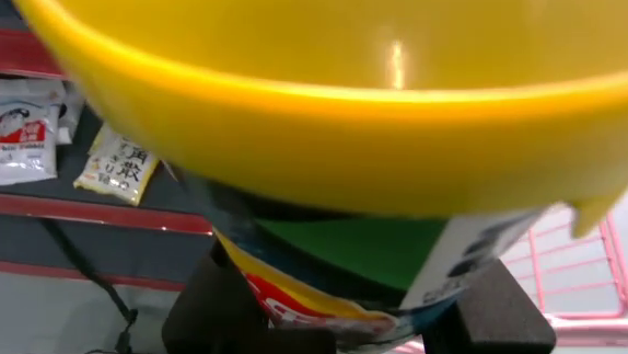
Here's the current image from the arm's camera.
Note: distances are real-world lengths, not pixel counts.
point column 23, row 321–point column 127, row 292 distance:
27 cm
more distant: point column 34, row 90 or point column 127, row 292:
Point column 127, row 292
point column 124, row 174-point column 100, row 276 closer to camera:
Point column 124, row 174
